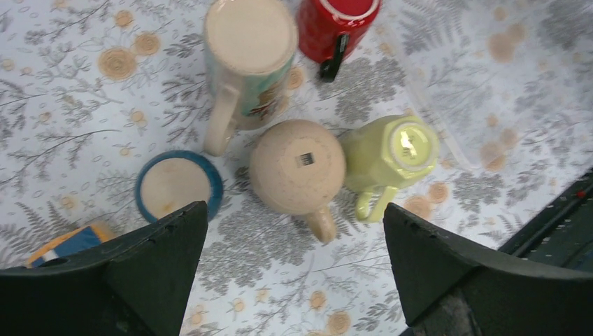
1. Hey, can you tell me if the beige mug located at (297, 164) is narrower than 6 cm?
no
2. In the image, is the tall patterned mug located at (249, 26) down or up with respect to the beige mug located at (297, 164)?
up
